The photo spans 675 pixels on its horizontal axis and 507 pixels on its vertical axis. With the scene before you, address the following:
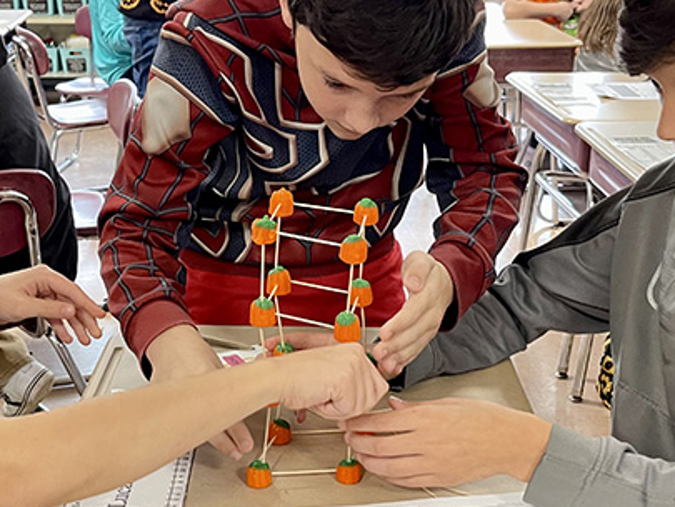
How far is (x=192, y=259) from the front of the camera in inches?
57.7

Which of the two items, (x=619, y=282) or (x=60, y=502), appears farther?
(x=619, y=282)

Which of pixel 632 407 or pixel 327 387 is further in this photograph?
pixel 632 407

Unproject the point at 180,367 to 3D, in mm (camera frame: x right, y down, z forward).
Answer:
(-173, 126, 1072)

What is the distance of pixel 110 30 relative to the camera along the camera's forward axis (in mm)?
4558

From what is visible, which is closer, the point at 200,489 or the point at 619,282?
the point at 200,489

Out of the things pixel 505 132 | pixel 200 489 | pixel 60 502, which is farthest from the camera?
pixel 505 132

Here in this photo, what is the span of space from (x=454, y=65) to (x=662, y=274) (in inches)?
14.9

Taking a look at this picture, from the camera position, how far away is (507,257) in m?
4.03

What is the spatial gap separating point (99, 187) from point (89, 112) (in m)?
0.48

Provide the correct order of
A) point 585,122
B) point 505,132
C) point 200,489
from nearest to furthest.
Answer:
point 200,489 < point 505,132 < point 585,122

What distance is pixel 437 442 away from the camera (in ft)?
3.19

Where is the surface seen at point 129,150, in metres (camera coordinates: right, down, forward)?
(-0.28, -0.14, 1.30)

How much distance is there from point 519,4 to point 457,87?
393 centimetres

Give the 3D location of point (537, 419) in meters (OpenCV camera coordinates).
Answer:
(0.20, 0.16, 0.98)

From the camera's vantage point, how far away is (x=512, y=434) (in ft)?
3.15

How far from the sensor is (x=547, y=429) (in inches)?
37.9

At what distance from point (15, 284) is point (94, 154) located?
4303 mm

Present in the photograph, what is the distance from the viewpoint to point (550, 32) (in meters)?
4.63

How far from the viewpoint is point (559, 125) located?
3106 mm

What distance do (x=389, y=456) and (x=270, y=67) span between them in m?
0.53

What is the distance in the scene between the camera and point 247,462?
104 cm

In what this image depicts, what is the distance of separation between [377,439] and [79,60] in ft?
19.2
